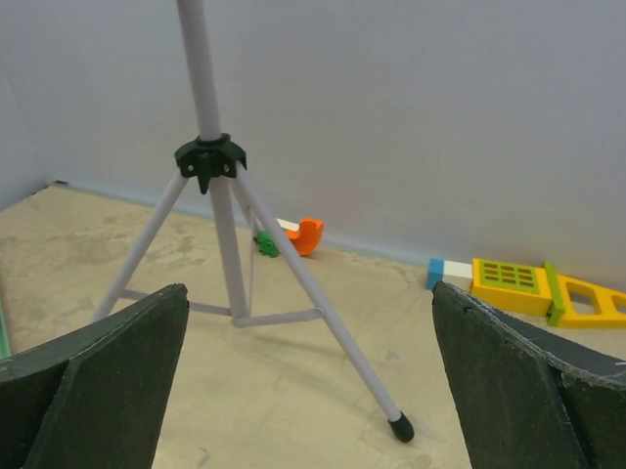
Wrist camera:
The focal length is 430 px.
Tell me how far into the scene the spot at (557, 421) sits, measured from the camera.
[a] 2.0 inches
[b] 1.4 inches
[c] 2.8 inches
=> [c]
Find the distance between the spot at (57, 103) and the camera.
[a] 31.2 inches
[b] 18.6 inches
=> [a]
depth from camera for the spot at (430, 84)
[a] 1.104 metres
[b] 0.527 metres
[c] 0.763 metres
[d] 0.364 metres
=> [b]
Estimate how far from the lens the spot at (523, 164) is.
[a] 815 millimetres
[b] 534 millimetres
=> [b]
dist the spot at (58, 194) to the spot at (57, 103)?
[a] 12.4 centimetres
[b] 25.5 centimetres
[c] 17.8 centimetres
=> [c]
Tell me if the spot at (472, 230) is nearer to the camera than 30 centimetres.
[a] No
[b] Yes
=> [a]
